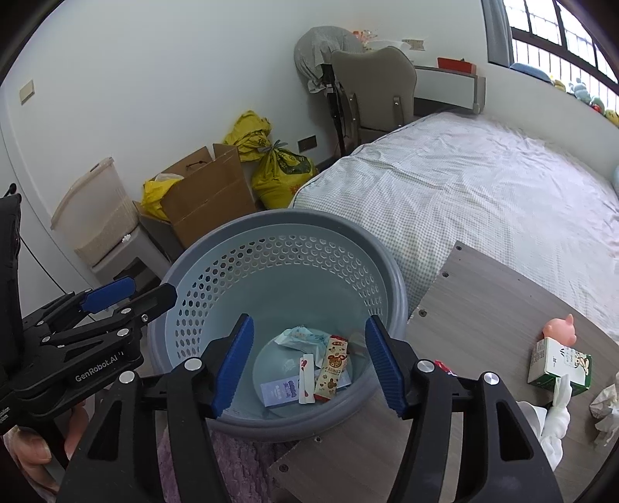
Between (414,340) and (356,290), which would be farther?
(356,290)

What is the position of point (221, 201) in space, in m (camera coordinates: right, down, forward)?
(-0.383, -0.248, 0.956)

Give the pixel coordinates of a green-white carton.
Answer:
[559, 366]

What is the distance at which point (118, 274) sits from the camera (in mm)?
718

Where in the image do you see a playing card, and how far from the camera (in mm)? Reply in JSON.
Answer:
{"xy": [306, 379], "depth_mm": 346}

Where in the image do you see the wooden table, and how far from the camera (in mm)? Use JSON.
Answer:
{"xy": [484, 310], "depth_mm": 187}

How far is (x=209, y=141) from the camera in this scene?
3.456 ft

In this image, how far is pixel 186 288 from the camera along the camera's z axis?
269 millimetres

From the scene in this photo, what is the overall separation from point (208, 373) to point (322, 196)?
49.7 centimetres

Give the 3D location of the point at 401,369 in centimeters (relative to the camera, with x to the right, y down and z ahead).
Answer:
(3.3, 4.0, 7.5)

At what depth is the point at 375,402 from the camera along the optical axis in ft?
0.517

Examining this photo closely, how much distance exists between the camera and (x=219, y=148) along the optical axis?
1013 millimetres

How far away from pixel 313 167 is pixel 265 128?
34.7 centimetres

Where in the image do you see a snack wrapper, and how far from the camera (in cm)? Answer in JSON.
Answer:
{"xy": [333, 368], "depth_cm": 34.6}

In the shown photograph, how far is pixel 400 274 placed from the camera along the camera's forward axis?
212mm

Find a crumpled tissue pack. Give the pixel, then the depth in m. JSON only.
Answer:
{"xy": [302, 337], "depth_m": 0.416}

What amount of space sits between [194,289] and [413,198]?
0.456 m

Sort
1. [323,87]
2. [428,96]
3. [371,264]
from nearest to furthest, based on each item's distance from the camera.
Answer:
1. [371,264]
2. [428,96]
3. [323,87]

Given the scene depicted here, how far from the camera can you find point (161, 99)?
766mm

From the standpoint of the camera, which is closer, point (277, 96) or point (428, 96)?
point (428, 96)

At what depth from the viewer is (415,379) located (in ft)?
0.231

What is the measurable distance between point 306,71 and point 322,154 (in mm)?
667

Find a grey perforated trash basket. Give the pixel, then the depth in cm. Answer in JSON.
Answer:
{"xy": [232, 267], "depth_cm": 32.9}
